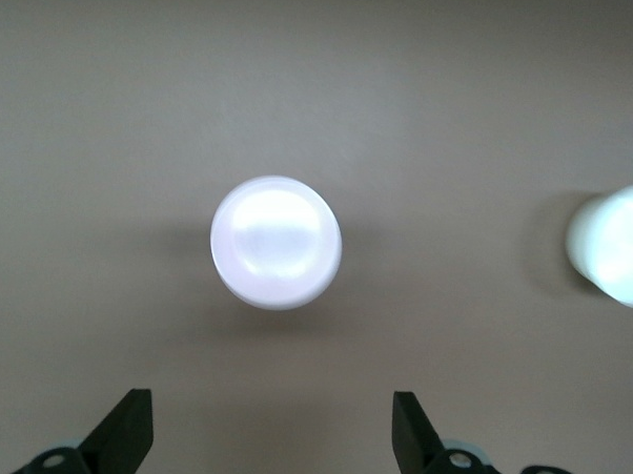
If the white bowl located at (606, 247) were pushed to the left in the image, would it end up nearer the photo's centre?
Yes.
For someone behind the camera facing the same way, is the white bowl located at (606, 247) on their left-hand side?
No.
